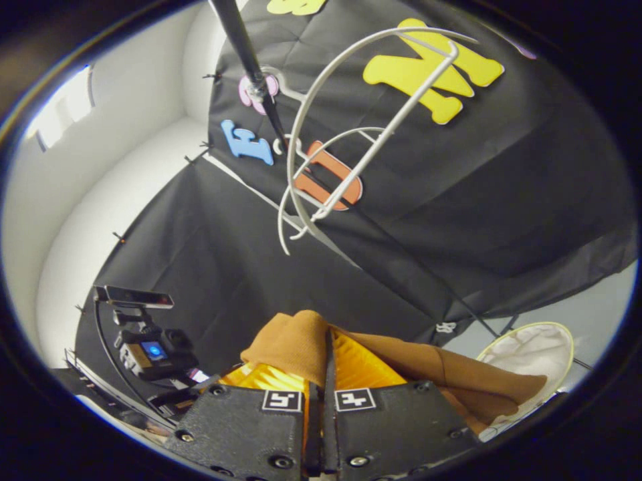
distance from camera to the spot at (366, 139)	60.0cm
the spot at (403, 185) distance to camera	66.8cm
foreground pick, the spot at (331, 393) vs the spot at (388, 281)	the spot at (331, 393)
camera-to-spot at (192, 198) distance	106.6cm
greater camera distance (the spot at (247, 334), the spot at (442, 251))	the spot at (247, 334)
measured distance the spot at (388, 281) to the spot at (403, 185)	63.7cm
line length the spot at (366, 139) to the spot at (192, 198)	100.4cm
